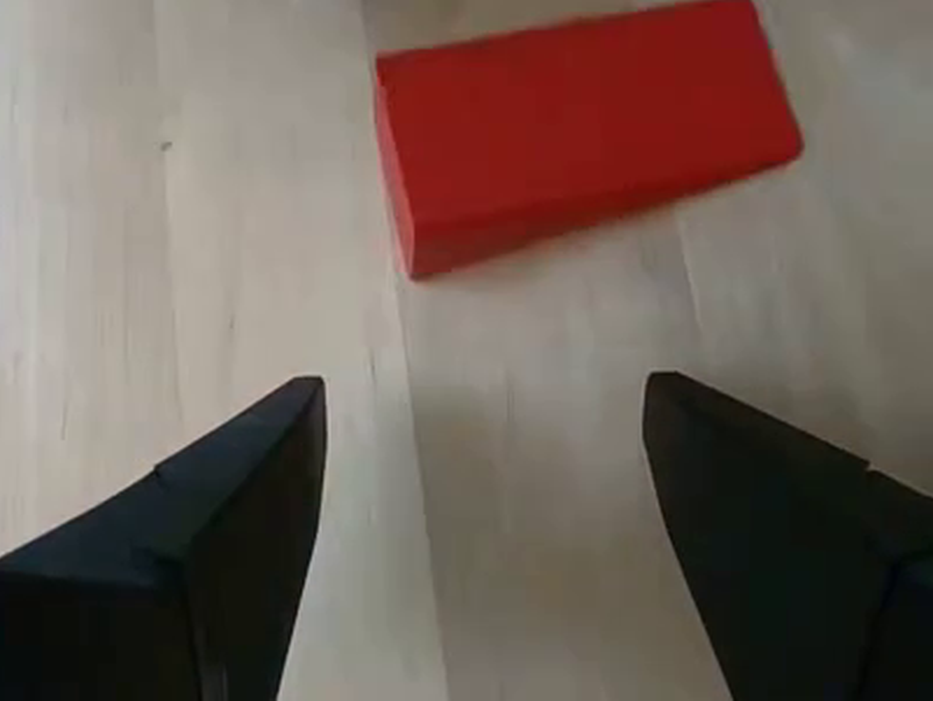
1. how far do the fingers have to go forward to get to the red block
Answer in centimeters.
~1.7 centimeters
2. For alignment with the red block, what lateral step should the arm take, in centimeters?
Right 1.4 centimeters
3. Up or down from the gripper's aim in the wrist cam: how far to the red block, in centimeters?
Up 4.0 centimeters
